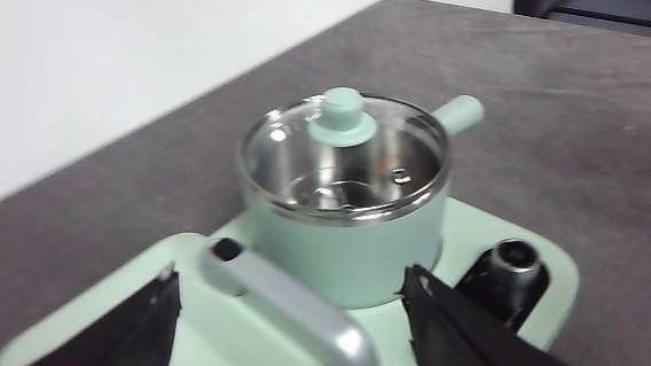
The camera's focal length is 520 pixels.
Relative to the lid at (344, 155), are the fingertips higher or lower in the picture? Lower.
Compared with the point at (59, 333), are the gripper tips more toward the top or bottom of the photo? Top.
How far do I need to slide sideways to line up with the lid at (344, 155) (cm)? Right by 3.6 cm.
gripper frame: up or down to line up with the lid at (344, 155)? Down.
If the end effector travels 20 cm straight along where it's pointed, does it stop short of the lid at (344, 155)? Yes.
